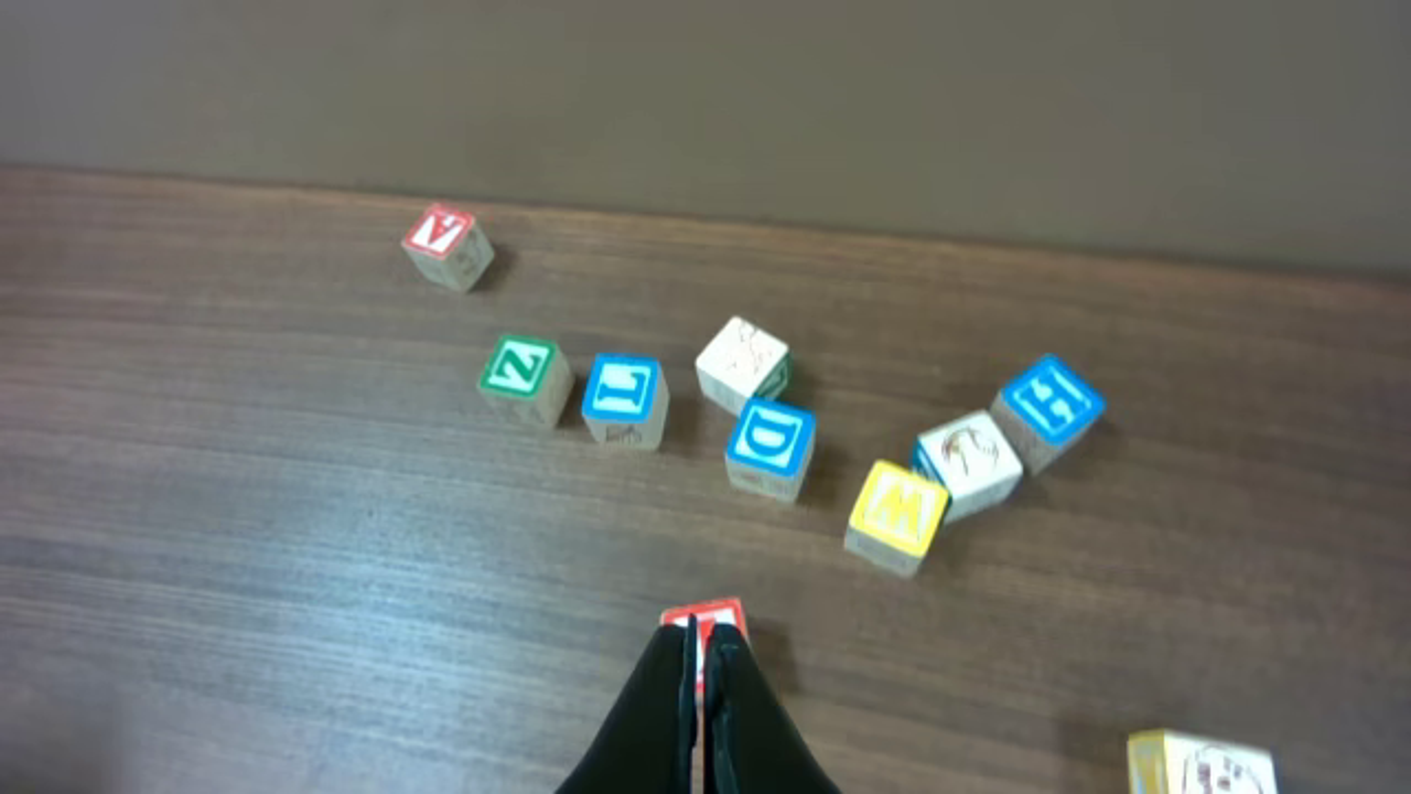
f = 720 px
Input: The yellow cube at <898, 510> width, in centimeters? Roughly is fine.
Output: 3 centimeters
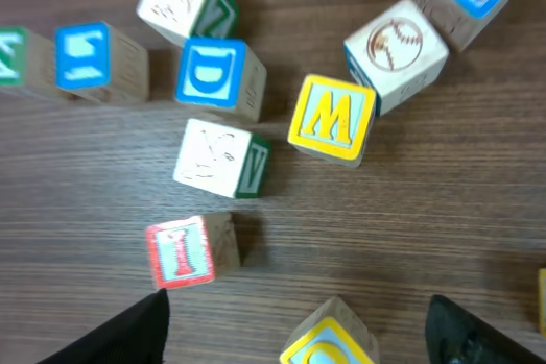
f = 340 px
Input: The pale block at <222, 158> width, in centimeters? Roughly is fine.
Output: 3 centimeters
